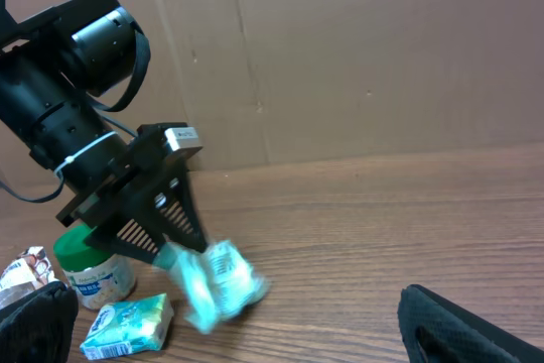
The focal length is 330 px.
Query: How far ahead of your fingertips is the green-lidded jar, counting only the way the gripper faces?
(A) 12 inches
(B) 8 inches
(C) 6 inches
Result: (B)
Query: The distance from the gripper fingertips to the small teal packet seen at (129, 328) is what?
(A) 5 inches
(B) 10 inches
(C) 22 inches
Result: (B)
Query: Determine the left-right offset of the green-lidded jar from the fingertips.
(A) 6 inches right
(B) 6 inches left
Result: (B)
